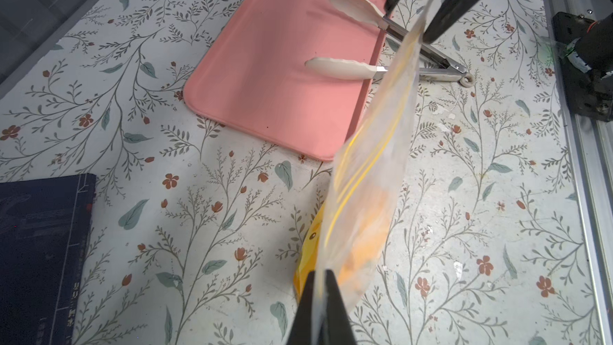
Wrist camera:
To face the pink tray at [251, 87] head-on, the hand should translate 8.9 centimeters to the left and 1.8 centimeters up.
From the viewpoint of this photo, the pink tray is 30.6 centimeters away.
